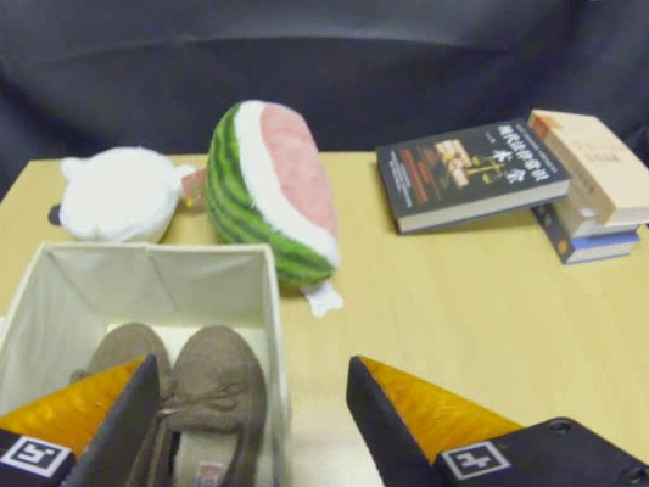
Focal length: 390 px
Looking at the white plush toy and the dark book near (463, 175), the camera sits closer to the white plush toy.
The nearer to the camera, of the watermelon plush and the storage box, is the storage box.
